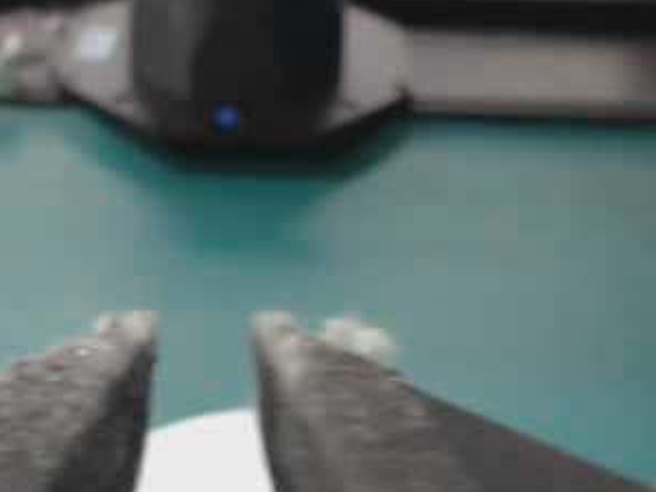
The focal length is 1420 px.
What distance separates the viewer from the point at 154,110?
83.3 centimetres

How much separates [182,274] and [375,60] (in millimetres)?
274

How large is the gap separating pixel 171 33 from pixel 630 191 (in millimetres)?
277

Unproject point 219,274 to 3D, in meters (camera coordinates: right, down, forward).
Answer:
(-0.054, 0.014, 0.705)

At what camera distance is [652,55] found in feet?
3.260

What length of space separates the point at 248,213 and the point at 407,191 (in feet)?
0.311

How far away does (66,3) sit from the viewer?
3.352 ft

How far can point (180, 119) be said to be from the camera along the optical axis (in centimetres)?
82.5

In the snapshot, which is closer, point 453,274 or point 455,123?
point 453,274

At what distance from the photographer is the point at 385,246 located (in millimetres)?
741

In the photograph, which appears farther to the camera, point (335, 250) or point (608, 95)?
point (608, 95)

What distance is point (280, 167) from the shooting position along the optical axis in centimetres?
81.5

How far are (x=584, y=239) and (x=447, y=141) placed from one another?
130 mm

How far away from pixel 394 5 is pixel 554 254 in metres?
0.350

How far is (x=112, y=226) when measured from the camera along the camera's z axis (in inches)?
29.14

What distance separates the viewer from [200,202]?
77.1 cm

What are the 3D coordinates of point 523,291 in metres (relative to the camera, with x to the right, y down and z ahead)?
(0.096, 0.023, 0.711)

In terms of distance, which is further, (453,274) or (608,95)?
(608,95)

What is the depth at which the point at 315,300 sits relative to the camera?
2.265 feet

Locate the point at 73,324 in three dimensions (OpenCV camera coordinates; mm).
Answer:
(-119, 37, 656)

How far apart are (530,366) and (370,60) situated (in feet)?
1.060
